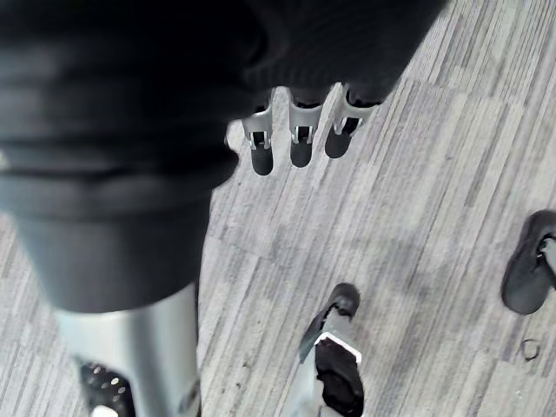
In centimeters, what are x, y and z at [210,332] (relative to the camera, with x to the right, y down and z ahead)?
(-12.6, 24.2, 56.2)

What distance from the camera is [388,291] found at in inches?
20.16

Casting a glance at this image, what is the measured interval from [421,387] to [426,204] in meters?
0.346

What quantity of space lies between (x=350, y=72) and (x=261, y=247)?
49.6cm

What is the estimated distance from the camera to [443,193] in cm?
50.3

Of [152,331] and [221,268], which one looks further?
[221,268]

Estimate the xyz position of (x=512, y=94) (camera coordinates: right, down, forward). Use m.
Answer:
(0.450, -0.230, 0.487)

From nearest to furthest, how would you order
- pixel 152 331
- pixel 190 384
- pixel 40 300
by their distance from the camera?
pixel 152 331 → pixel 190 384 → pixel 40 300

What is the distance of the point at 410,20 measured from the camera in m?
0.061

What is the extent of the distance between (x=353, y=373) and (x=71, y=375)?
0.632 meters

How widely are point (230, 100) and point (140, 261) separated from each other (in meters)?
0.039

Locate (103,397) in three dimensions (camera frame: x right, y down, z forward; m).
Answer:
(-0.048, 0.051, 0.075)

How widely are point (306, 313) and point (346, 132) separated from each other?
1.472 ft

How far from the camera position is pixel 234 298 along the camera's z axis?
21.95 inches

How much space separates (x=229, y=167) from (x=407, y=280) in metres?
0.539

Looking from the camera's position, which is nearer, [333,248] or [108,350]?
[108,350]

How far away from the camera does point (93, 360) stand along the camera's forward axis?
7.1 centimetres

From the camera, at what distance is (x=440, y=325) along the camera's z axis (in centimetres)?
50.0

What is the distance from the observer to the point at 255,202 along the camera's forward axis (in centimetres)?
56.7

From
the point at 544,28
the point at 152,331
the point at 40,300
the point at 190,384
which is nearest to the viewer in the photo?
the point at 152,331

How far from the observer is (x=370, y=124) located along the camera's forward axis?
21.07 inches

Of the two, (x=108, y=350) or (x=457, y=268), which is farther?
(x=457, y=268)

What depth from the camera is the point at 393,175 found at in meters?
0.520
